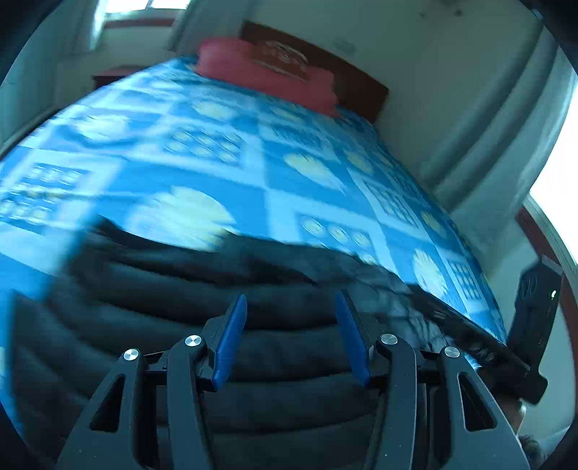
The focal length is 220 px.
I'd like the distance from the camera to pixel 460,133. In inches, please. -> 25.8 in
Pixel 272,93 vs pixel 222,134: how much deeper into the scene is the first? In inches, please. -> 17.9 in
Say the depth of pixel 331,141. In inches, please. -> 27.5 in
